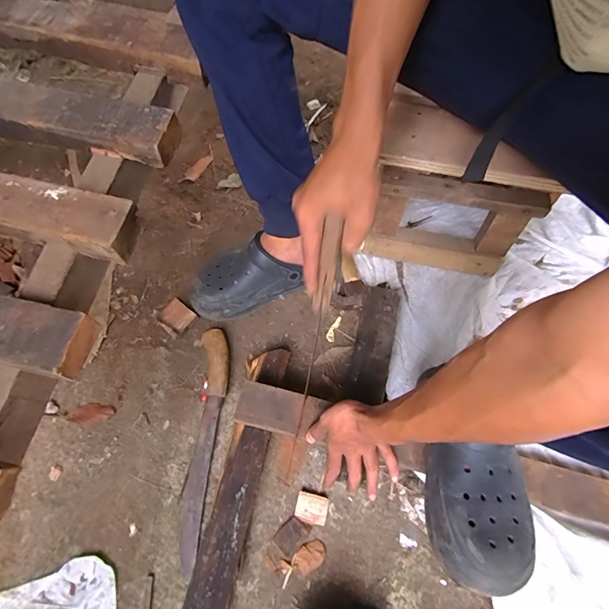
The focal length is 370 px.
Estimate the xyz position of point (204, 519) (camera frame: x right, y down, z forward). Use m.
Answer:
(-0.147, 0.314, 0.544)

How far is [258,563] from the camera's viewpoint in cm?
52.9

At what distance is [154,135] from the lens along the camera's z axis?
16.18 inches

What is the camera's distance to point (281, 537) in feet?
1.752

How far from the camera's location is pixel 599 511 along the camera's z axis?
1.588 feet

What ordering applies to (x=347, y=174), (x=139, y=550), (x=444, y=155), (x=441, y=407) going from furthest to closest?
(x=139, y=550), (x=444, y=155), (x=347, y=174), (x=441, y=407)

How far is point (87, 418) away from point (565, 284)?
847 mm

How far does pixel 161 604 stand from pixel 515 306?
723 mm

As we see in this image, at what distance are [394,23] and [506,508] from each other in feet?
1.604

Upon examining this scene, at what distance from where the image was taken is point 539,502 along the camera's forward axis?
48.6cm

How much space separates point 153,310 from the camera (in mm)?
683

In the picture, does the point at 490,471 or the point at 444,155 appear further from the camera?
the point at 444,155

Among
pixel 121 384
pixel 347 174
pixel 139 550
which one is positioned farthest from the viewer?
pixel 121 384

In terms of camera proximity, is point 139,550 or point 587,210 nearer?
point 139,550

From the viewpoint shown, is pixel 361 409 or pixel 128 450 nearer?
pixel 361 409

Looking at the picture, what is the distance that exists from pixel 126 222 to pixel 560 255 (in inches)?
29.41

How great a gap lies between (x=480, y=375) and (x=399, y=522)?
15.65 inches

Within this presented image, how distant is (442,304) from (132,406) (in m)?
0.558

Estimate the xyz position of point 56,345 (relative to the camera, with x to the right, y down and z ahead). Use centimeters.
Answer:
(-22.0, 3.6, 33.1)

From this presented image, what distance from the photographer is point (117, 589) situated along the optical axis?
0.515 m

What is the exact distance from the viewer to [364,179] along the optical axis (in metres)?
0.339

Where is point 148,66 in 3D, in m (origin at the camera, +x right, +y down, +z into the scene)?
(-0.203, -0.310, 0.485)

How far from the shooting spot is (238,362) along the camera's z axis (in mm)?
650
